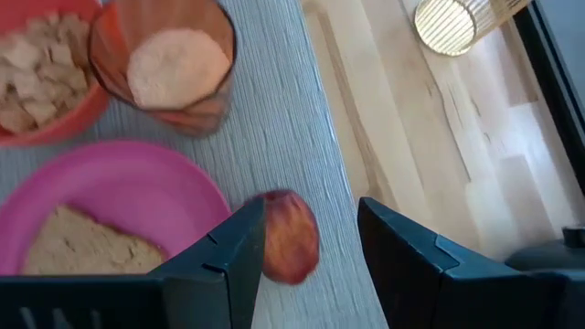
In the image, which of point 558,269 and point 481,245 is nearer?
point 558,269

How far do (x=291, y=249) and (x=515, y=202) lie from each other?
262 millimetres

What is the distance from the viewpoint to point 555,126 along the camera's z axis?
0.34 metres

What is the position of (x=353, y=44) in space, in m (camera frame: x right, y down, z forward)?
(0.070, -0.135, 0.329)

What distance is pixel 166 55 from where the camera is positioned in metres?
0.22

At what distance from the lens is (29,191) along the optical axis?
241 mm

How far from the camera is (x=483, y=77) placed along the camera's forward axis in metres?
0.34

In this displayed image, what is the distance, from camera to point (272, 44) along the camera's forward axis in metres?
0.32

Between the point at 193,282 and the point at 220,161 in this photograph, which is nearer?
the point at 193,282

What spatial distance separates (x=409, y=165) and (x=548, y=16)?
0.26 m

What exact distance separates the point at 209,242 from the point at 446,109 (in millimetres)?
334

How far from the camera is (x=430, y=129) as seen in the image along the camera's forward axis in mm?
323

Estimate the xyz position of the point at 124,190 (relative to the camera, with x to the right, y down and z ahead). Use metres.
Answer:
(-0.151, 0.022, 0.270)

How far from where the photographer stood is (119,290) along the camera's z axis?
0.03 meters

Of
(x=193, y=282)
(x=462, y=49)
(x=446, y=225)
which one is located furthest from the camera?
(x=462, y=49)

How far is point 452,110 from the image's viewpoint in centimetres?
33.1

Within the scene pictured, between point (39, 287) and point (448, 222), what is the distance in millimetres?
338

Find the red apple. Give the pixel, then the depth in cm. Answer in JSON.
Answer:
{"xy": [292, 235], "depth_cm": 23.1}
